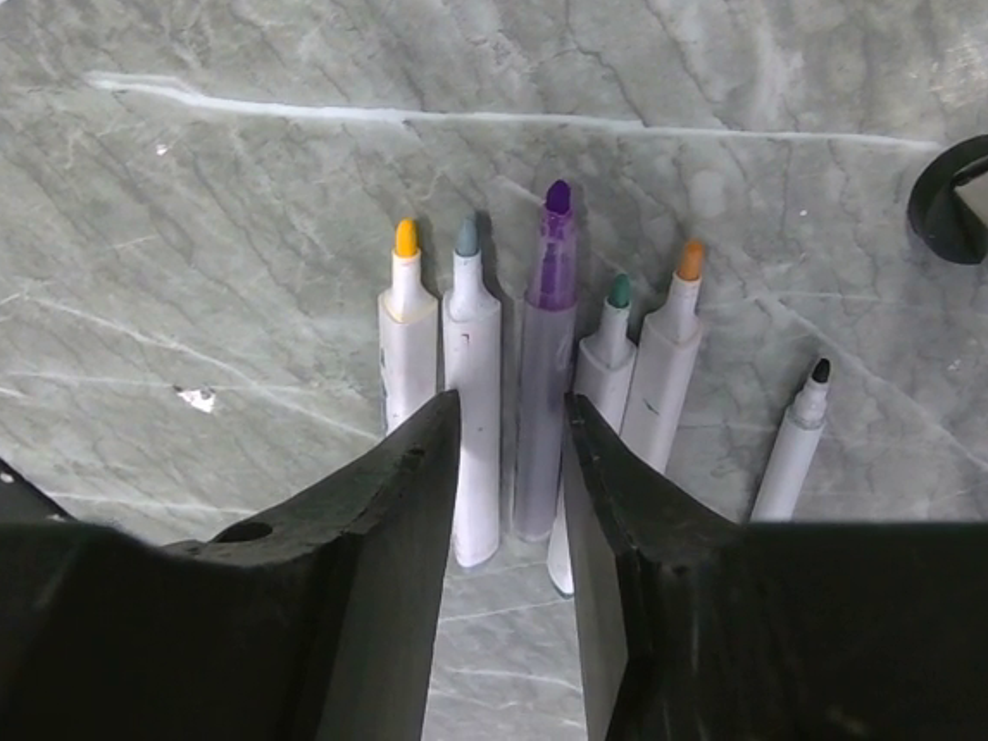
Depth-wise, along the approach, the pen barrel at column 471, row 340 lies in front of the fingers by 0.8 centimetres.
